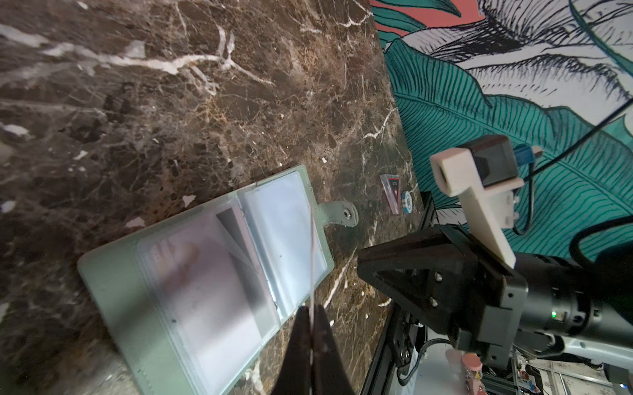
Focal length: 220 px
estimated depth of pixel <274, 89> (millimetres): 205
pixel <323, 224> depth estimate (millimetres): 225
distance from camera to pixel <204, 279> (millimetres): 127
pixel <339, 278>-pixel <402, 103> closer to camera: pixel <339, 278>
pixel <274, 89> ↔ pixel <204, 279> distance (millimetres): 158
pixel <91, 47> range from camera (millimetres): 111
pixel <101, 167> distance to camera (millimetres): 108
